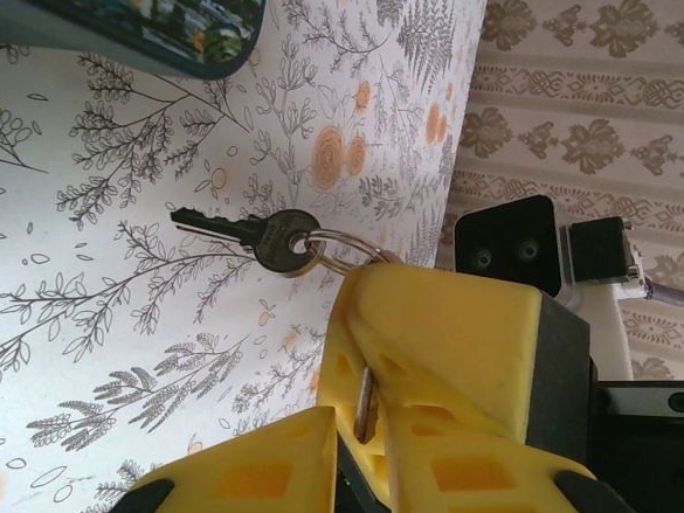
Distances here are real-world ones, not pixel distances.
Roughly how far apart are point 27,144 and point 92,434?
10.4 centimetres

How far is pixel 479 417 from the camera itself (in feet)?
0.253

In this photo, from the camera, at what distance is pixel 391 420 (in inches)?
3.16

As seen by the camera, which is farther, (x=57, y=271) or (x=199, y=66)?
(x=57, y=271)

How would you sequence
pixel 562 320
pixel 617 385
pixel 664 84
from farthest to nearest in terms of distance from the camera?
pixel 664 84, pixel 617 385, pixel 562 320

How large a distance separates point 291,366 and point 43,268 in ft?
0.603

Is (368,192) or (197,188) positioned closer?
(197,188)

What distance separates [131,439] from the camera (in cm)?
18.3

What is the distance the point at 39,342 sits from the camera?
5.51 inches

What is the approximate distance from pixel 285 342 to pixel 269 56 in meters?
0.163

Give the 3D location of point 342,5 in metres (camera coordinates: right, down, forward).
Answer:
(0.000, -0.138, 0.250)

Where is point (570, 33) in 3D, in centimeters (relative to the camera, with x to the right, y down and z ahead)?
(28.5, -27.9, 55.6)

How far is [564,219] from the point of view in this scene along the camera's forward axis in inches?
6.41

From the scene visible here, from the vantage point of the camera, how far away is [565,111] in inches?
22.49

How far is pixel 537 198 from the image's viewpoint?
0.543 ft

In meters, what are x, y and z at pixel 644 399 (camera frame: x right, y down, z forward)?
(0.084, 0.040, 0.123)

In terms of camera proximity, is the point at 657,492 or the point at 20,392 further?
the point at 20,392

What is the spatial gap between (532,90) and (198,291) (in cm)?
54.6

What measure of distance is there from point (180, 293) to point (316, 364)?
16.3cm

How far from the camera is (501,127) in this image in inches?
23.91

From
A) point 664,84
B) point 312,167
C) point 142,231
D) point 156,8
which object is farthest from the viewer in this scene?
point 664,84

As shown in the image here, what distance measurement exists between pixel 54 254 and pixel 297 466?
0.367 feet

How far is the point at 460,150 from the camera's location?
24.99 inches
